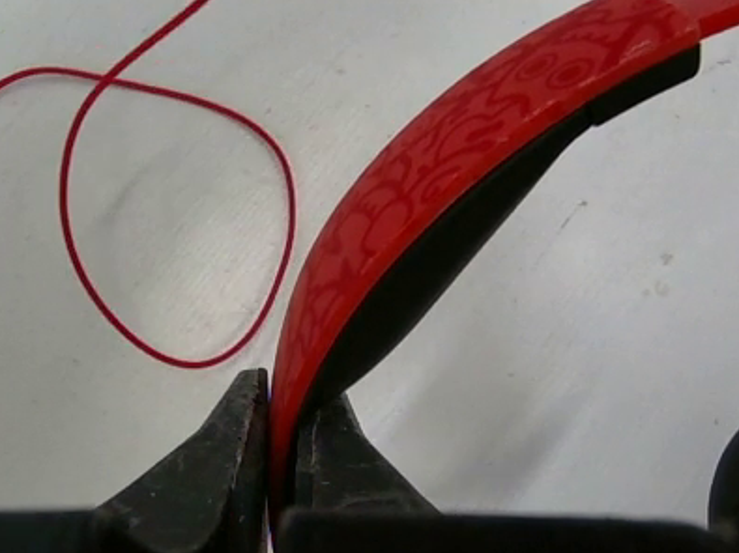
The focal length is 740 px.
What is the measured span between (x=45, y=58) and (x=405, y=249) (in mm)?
290

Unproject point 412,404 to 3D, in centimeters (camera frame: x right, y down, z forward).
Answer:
(1.9, 5.8, 33.3)

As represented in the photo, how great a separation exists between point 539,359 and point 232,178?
16.4cm

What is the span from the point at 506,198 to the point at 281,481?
5.4cm

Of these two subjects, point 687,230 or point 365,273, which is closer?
point 365,273

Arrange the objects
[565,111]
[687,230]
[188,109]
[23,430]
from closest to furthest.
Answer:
[565,111] < [23,430] < [188,109] < [687,230]

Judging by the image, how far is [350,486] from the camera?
0.087 m

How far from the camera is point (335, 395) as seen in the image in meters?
0.112

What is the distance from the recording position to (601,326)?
352mm

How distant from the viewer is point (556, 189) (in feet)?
1.174

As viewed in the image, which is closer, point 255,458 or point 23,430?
point 255,458

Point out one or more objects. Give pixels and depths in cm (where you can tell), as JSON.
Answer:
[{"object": "red patterned headband", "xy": [485, 155], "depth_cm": 9.5}, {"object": "thin red cable", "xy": [94, 228]}]

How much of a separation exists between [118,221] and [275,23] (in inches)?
4.66

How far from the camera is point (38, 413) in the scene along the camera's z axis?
305 millimetres

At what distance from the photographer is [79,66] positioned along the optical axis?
0.329m

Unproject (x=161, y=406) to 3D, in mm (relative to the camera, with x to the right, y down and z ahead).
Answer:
(-91, 57, 315)

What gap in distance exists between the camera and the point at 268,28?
34.6cm

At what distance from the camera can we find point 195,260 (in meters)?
0.326
